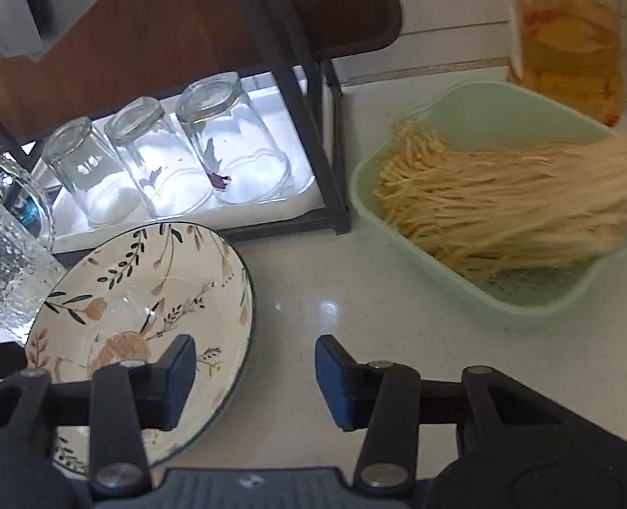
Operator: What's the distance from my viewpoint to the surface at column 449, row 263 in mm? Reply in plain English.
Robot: The surface at column 449, row 263 has a depth from the camera of 220 millimeters.
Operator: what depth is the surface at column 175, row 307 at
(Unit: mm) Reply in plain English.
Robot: Along the camera's viewing axis, the surface at column 175, row 307 is 292 millimeters out.
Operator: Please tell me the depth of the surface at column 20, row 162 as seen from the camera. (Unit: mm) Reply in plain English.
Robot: The surface at column 20, row 162 is at a depth of 341 millimeters.
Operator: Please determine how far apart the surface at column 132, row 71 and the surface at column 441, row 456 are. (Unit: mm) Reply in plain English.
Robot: In the real scene, the surface at column 132, row 71 and the surface at column 441, row 456 are separated by 332 millimeters, point to point.
